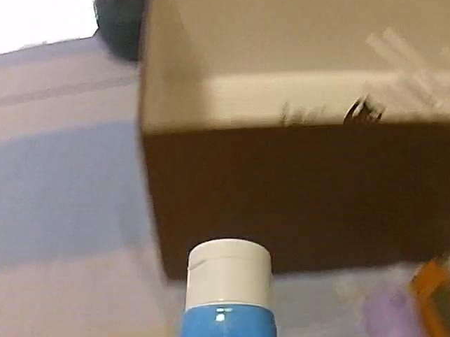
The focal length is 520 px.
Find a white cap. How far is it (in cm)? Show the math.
Position in the image: (232, 271)
Endpoints: (187, 274), (270, 273)
Apparent size = sqrt((270 - 187)**2 + (274 - 273)**2) = 83 px
Actual size ~ 2.6 cm
Distance from the camera = focal length * actual size / apparent size = 520 * 2.6 / 83 = 16.3 cm
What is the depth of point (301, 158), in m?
0.26
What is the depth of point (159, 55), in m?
0.38
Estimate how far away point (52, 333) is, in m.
0.30
